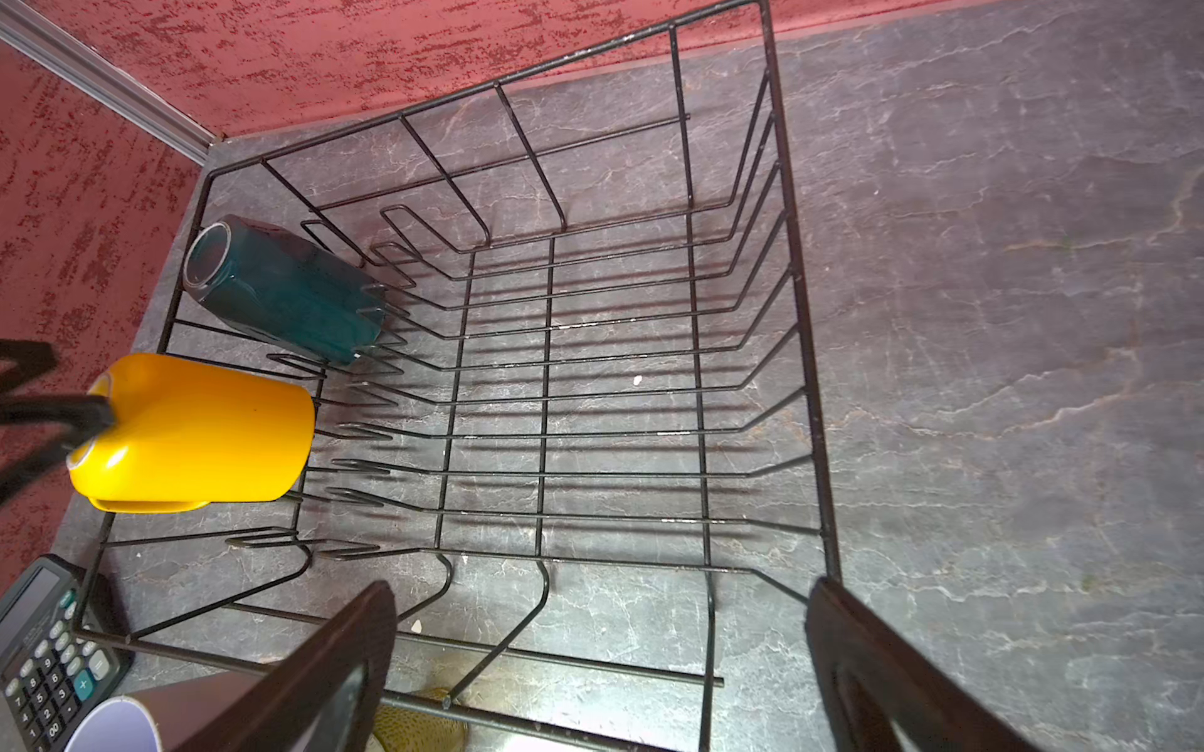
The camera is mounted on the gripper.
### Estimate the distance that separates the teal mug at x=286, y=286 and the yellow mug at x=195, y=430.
It comes to 4.1 inches.

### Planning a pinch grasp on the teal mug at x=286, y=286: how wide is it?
About 3.0 inches across.

